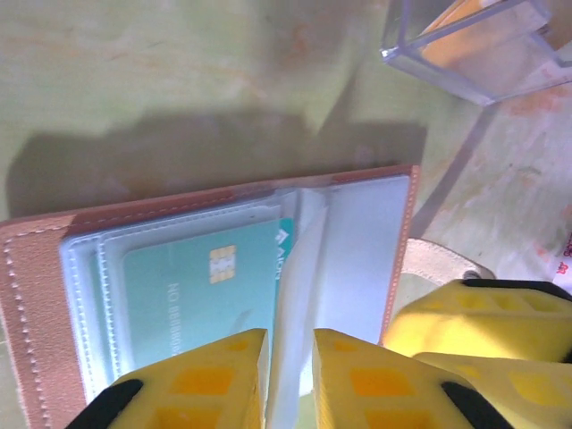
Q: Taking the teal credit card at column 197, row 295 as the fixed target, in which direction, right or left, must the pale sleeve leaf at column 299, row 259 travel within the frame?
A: left
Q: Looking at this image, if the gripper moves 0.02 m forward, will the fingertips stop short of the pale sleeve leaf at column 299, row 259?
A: yep
